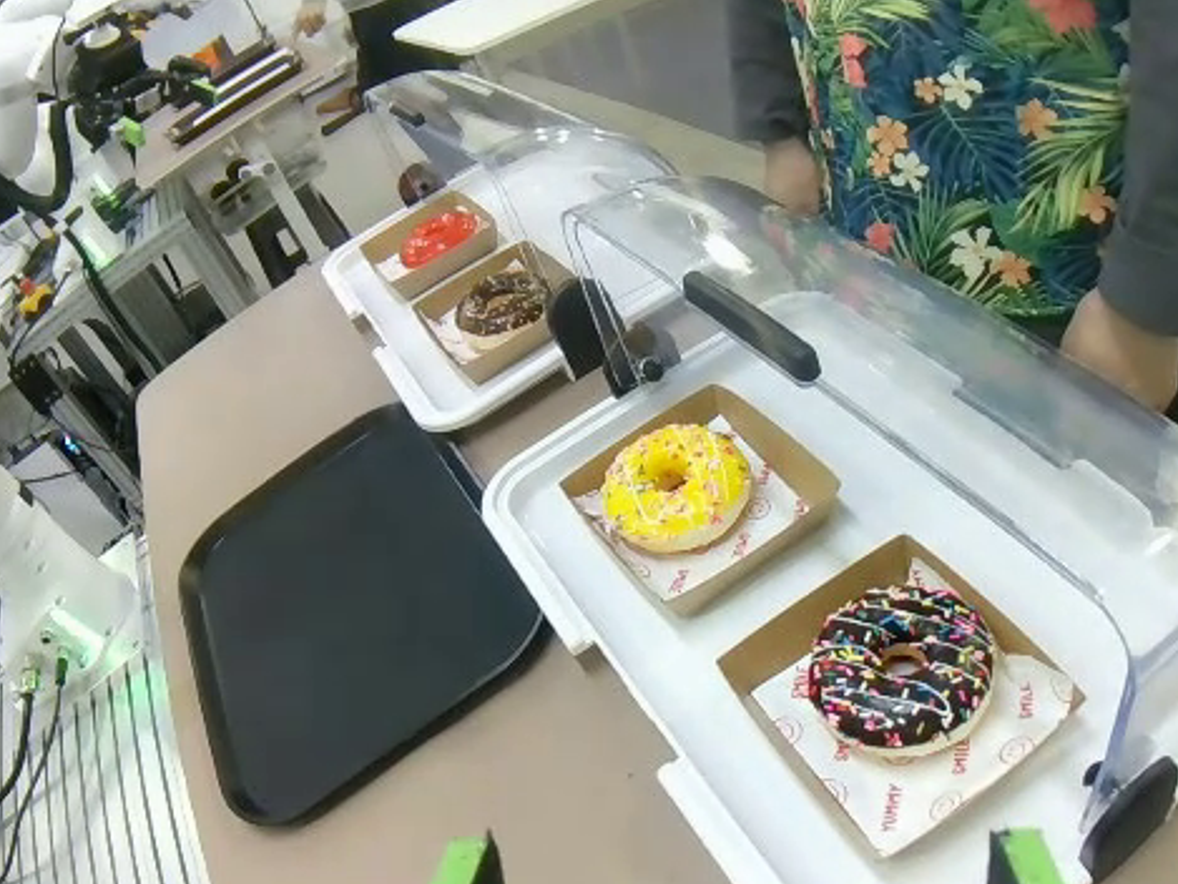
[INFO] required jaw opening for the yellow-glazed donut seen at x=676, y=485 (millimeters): 93
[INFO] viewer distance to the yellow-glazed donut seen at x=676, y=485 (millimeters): 574
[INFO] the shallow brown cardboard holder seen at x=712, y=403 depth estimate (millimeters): 613
